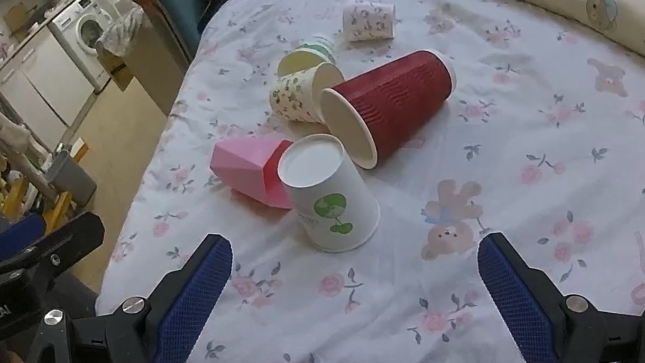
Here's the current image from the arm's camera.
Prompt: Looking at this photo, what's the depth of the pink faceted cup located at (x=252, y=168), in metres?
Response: 0.286

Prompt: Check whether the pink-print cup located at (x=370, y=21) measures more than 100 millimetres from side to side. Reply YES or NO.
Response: NO

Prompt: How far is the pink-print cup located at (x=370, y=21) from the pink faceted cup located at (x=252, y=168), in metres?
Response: 0.281

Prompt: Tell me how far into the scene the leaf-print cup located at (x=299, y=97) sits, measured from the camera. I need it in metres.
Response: 0.343

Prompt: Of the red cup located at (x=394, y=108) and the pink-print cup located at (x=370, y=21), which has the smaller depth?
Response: red cup

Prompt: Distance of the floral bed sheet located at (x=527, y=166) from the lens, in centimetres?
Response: 27.2

